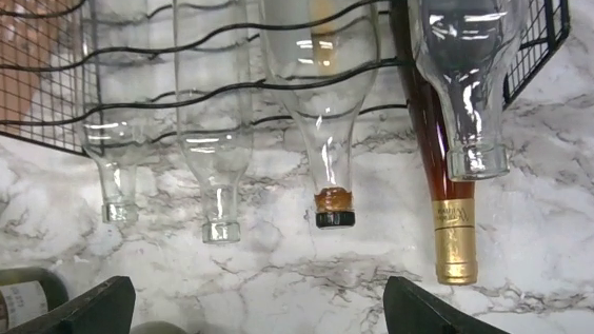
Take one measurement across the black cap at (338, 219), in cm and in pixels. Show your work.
Physical span ≈ 2.7 cm
Endpoints: (316, 221), (354, 218)
Span in pixels = √((354 - 316)² + (221 - 218)²) = 38 px
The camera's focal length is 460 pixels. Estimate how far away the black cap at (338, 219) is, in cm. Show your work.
Distance from the camera = focal length × physical span / span in pixels = 460 × 2.7 / 38 = 32.7 cm
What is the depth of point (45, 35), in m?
0.445
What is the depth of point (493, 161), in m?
0.231
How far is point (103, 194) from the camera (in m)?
0.441
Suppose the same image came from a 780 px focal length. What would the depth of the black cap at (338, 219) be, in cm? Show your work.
Distance from the camera = focal length × physical span / span in pixels = 780 × 2.7 / 38 = 55.4 cm
